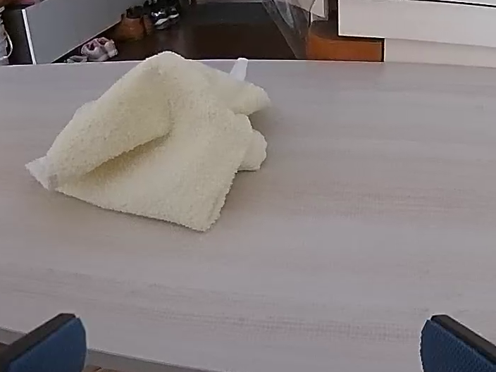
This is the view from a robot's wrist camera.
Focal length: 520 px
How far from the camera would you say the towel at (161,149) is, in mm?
Roughly 299 millimeters

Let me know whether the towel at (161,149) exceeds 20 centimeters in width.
No

